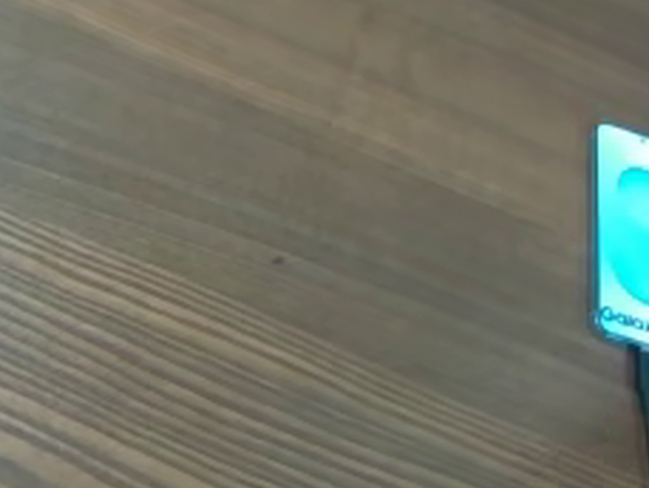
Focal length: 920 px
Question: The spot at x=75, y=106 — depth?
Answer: approximately 48.1 centimetres

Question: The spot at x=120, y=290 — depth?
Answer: approximately 45.2 centimetres

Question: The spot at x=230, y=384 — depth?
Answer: approximately 45.8 centimetres

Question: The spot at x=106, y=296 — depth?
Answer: approximately 44.8 centimetres

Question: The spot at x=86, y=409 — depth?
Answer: approximately 42.3 centimetres

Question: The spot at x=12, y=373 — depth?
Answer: approximately 41.5 centimetres

